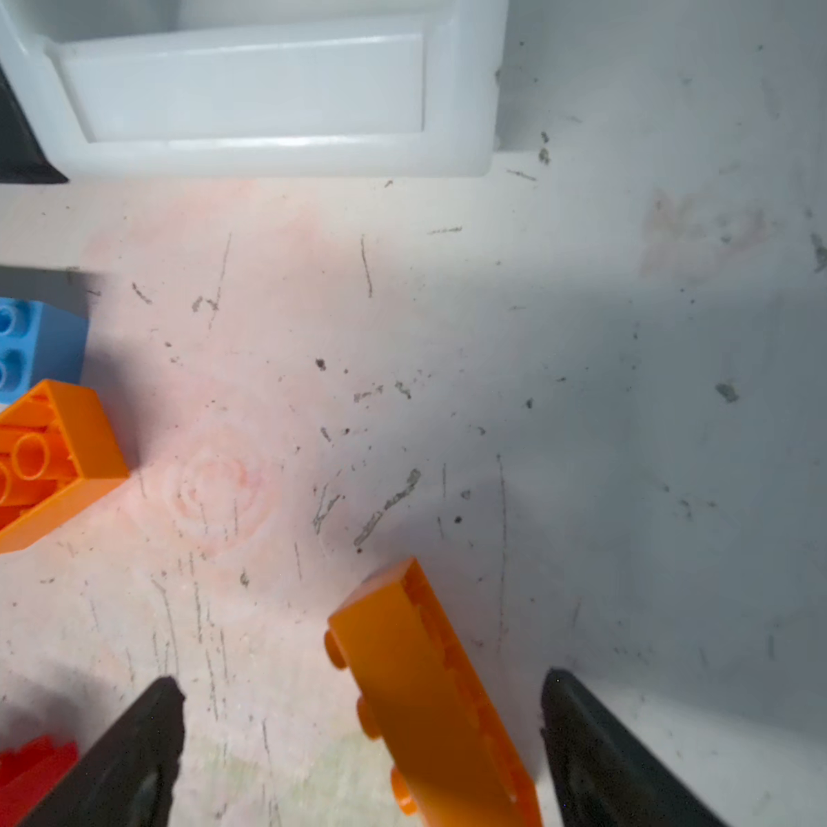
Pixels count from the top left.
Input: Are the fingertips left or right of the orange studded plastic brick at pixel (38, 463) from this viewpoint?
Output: right
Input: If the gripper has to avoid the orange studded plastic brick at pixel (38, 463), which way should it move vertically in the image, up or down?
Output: down
